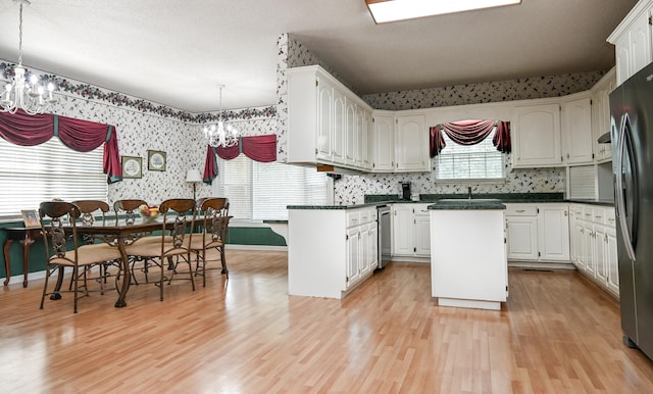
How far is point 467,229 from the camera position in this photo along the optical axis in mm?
3445

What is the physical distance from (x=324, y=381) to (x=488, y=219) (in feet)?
6.78

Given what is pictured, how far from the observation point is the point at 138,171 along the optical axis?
21.3 feet

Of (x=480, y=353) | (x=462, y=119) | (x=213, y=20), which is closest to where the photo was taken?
(x=480, y=353)

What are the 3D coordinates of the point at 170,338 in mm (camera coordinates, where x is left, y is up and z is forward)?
(1128, -1024, 2818)

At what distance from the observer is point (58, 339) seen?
2.82 meters

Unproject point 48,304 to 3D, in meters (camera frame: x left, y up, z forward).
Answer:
(2.70, -1.05, 3.78)

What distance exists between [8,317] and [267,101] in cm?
490

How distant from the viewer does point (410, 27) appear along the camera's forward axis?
401 cm

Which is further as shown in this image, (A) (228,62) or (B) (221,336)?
(A) (228,62)

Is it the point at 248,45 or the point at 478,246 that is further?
the point at 248,45

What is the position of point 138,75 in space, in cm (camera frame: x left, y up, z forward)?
(261, 169, 539)

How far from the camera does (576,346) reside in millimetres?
2541

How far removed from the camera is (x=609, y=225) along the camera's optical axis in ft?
11.6

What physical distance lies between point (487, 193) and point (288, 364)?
4.62 metres

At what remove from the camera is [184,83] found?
230 inches

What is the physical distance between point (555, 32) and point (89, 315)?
538 centimetres

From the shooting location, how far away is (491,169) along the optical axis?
5.96m

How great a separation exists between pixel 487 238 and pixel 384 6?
2188mm

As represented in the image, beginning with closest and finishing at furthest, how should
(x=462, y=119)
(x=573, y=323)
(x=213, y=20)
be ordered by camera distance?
(x=573, y=323), (x=213, y=20), (x=462, y=119)

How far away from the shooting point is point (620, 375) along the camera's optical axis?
6.98 ft

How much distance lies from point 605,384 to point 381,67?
4.34m

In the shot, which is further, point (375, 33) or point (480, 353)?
point (375, 33)
